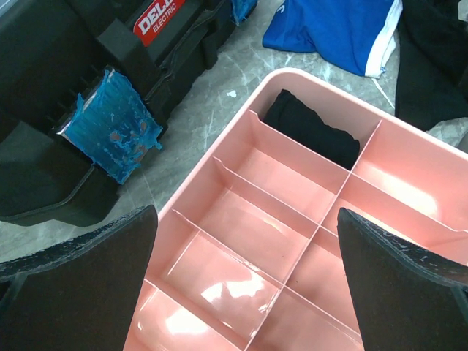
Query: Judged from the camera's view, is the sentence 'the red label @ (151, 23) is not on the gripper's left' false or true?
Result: false
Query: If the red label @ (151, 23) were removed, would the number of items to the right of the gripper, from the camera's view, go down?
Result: no
